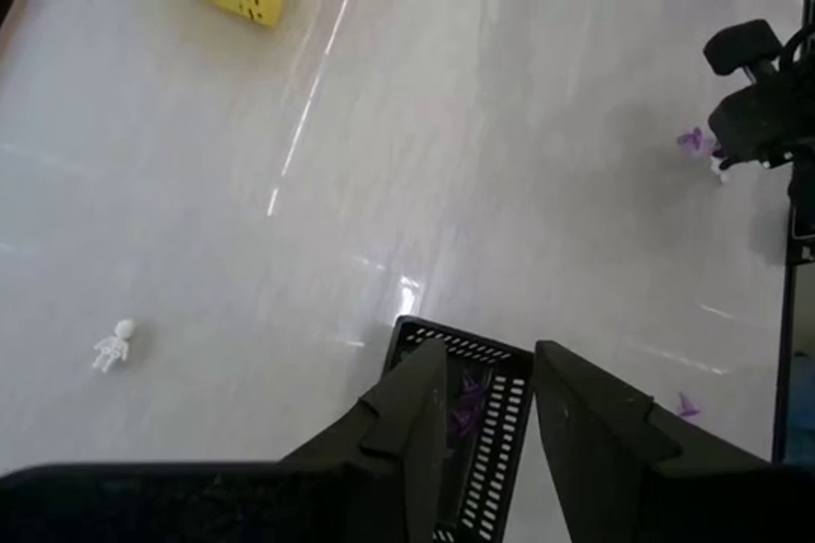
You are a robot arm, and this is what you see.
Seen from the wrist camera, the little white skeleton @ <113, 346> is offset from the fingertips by 23.2 centimetres to the left.
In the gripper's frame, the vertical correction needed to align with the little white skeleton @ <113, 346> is 9.7 centimetres down.
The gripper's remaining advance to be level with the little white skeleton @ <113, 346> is 18.8 centimetres.
